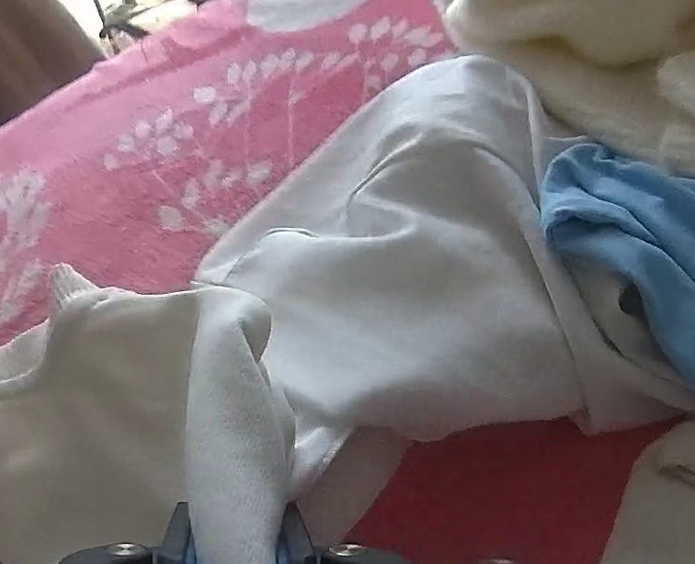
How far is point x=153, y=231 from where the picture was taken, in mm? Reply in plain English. Measured from the camera, point x=153, y=231 is 343 mm away.
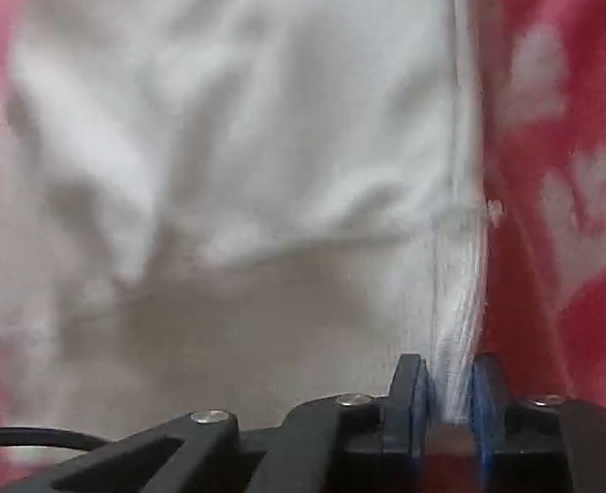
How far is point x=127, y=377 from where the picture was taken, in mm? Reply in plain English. Measured from the camera, point x=127, y=377 is 216 mm away.
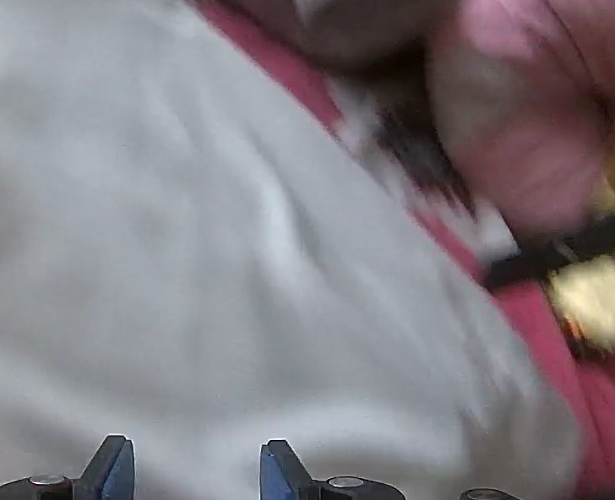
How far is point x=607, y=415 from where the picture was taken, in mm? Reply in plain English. Measured from the camera, point x=607, y=415 is 400 mm away.
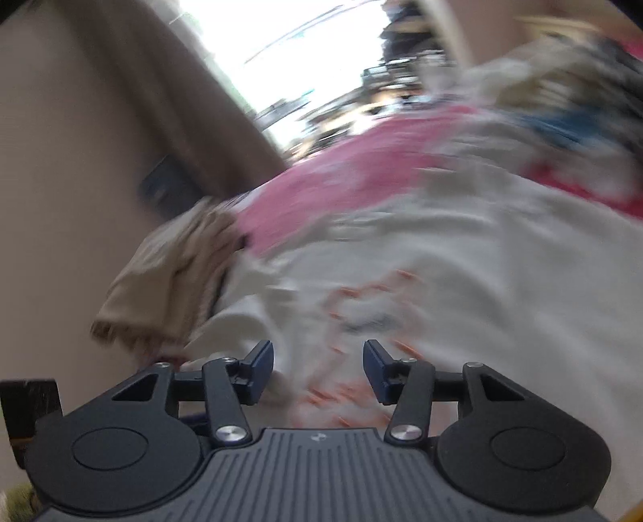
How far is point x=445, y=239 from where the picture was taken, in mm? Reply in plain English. Measured from the camera, point x=445, y=239 is 301 mm away.
